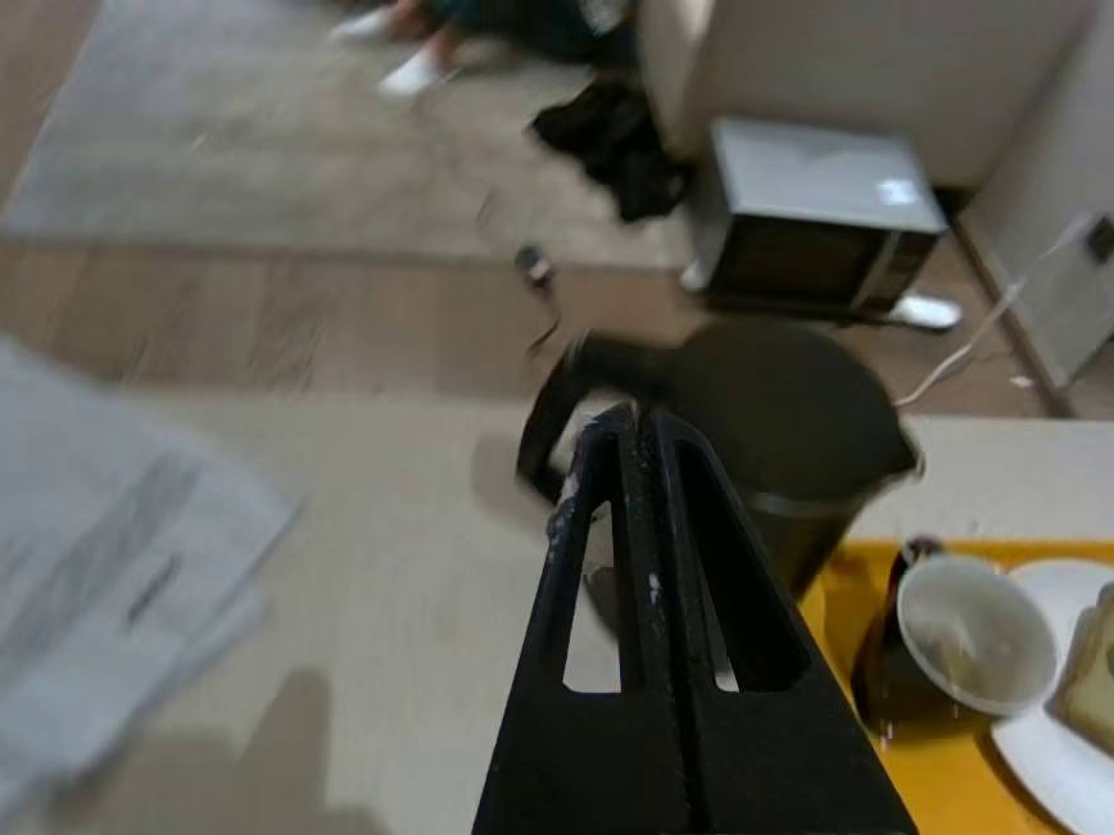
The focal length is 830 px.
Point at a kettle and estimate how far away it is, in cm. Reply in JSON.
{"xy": [780, 425], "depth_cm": 38.2}
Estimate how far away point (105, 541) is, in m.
0.50
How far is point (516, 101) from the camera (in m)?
2.32
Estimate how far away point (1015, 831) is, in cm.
47.5
